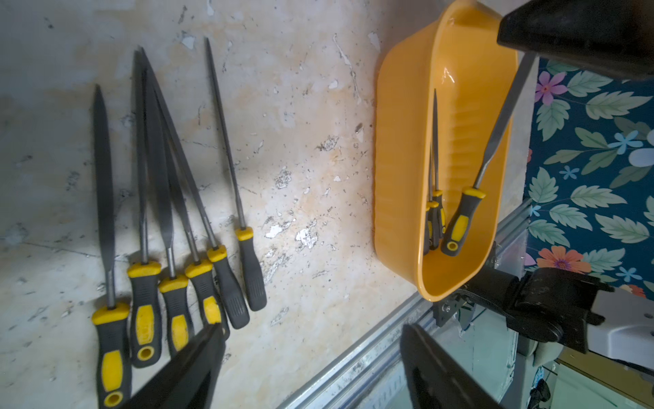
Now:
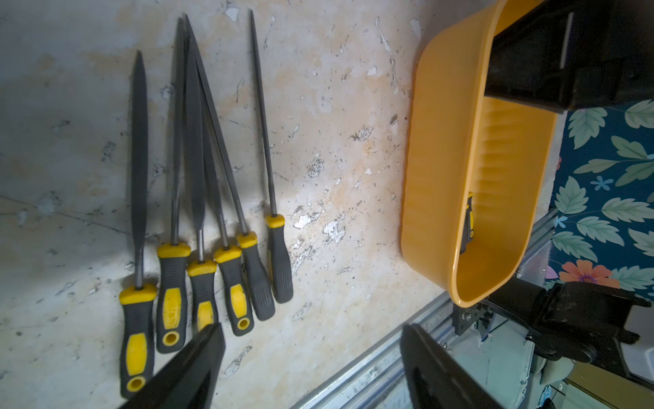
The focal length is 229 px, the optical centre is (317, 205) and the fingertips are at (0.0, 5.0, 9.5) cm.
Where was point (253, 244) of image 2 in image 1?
[223, 258]
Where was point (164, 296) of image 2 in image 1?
[136, 314]
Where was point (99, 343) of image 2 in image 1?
[75, 363]
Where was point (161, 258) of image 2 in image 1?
[132, 277]
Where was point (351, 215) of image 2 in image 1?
[323, 221]
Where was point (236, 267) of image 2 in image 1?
[208, 280]
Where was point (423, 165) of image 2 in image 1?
[388, 170]
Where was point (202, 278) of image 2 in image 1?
[174, 293]
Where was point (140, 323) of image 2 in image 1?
[114, 341]
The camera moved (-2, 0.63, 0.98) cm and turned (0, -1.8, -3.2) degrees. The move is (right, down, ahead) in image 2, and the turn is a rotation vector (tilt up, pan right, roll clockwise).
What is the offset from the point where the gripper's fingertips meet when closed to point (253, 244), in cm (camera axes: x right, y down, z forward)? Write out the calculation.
Match in image 1: (223, 258)
Lens distortion: small
With the camera's turn undone = (223, 258) rotated by (0, 1.8, 3.2) degrees = (229, 252)
Shift in x = 229 − 253 = -24 px
Pixels from centre = 229 − 317 = -88 px
Depth = (focal length × move right − pixels from centre × move ahead) ÷ shift = (229 × (-2) − (-88) × 0.98) ÷ (-24) = (-458 − (-86.24)) ÷ (-24) = -371.76 ÷ (-24) = 15.5 cm
Right of the camera = (x − centre x) × depth ÷ focal length = (253 − 317) × 15.5 ÷ 229 = -4.3 cm
Down from the camera = (y − centre y) × depth ÷ focal length = (244 − 205) × 15.5 ÷ 229 = 2.6 cm
From the fingertips = (right, down, depth) − fingertips = (-4.3, 2.6, 15.5) − (0.0, 5.0, 9.5) = (-4.3, -2.4, 6.0) cm
Between the fingers? no
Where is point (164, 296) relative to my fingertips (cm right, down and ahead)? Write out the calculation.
Match in image 1: (136, 314)
Lens distortion: small
With the camera's turn undone = (136, 314) rotated by (0, 1.8, 3.2) degrees = (142, 302)
Shift in x = 142 − 164 = -22 px
Pixels from centre = 142 − 317 = -175 px
Depth = (focal length × move right − pixels from centre × move ahead) ÷ shift = (229 × (-2) − (-175) × 0.98) ÷ (-22) = (-458 − (-171.5)) ÷ (-22) = -286.5 ÷ (-22) = 13.0 cm
Right of the camera ≈ -8.7 cm
Down from the camera ≈ 4.9 cm
From the fingertips = (right, down, depth) − fingertips = (-8.7, 4.9, 13.0) − (0.0, 5.0, 9.5) = (-8.7, -0.1, 3.5) cm
Between the fingers? no
